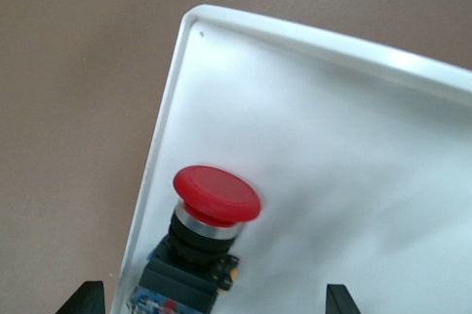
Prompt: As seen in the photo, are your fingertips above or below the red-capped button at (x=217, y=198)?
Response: below

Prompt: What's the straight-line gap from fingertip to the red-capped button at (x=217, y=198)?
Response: roughly 4.4 cm

